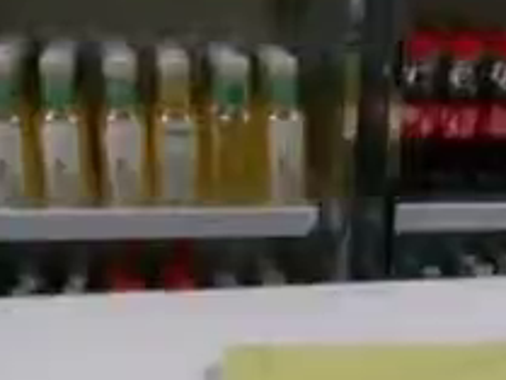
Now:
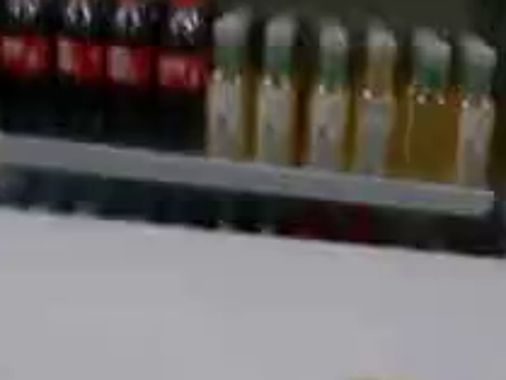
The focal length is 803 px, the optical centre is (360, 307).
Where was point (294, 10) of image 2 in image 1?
[72, 35]
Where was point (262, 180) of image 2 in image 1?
[62, 226]
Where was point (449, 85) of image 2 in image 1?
[252, 100]
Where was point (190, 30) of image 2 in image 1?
out of view
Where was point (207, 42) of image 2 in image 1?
out of view
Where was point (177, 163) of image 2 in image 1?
out of view
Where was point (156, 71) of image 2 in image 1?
out of view
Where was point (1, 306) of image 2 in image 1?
out of view
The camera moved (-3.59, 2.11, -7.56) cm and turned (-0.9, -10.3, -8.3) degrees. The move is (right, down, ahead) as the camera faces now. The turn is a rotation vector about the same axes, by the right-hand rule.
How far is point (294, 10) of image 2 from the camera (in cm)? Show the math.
In image 1: (72, 35)
Lens distortion: small
Without the rotation = (72, 35) rotated by (0.9, 10.3, 8.3) degrees = (266, 5)
Shift in x = 266 − 294 = -28 px
Pixels from centre = 266 − 360 = -94 px
Depth = (focal length × move right − pixels from centre × move ahead) ÷ shift = (803 × (-3.59) − (-94) × (-7.56)) ÷ (-28) = (-2882.77 − 710.64) ÷ (-28) = -3593.41 ÷ (-28) = 128.3 cm
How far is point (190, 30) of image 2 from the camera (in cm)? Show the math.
In image 1: out of view, so can't triangulate
Estimated depth ≈ 110.7 cm
